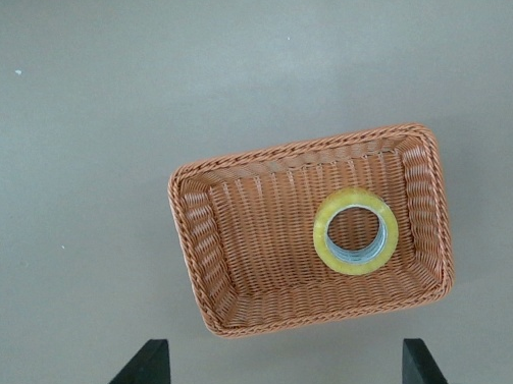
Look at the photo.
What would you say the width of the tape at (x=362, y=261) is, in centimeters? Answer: 10.9 centimeters
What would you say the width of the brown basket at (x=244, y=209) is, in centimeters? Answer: 23.4 centimeters
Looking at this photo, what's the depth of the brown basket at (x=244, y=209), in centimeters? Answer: 55.3 centimeters
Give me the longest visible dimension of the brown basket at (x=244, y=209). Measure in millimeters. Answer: 331 millimeters
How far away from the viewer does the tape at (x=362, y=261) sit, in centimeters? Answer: 52.0 centimeters
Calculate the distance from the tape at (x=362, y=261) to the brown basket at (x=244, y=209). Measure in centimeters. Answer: 17.8 centimeters
